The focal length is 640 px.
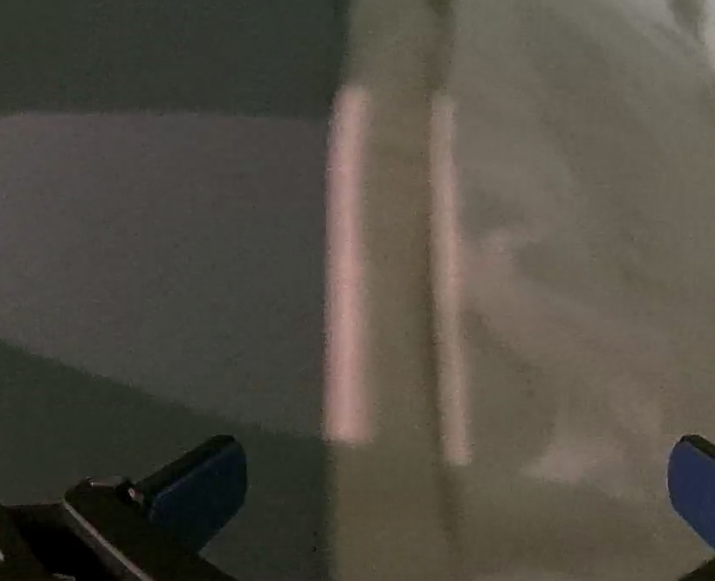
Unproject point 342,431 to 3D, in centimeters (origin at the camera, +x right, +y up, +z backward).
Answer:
(-0.6, -4.6, -21.0)

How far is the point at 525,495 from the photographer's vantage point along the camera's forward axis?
204 mm

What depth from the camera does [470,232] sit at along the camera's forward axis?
267 mm

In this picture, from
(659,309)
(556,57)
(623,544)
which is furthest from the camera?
(556,57)

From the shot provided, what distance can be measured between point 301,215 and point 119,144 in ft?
0.296

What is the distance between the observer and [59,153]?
0.854ft

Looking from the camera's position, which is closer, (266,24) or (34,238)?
(34,238)

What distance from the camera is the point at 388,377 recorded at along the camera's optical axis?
224mm

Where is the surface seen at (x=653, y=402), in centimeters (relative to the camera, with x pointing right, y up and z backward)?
(11.4, -4.5, -23.1)

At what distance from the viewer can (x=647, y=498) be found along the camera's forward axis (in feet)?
0.680

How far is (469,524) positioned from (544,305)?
97mm

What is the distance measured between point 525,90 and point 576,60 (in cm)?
6.0

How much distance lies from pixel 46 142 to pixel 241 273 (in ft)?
0.383

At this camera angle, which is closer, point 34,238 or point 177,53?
point 34,238

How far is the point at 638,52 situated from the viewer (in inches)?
15.20

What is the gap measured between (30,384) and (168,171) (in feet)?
0.352

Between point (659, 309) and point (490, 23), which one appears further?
point (490, 23)

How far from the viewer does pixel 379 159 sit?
28.3 centimetres

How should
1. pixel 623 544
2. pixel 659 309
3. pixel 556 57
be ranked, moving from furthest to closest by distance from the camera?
pixel 556 57, pixel 659 309, pixel 623 544

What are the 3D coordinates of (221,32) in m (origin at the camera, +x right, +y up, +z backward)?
(-0.077, 0.137, -0.324)

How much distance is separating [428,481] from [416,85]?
20.2cm

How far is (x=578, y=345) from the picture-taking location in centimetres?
24.2

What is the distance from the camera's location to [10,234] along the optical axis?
0.767ft
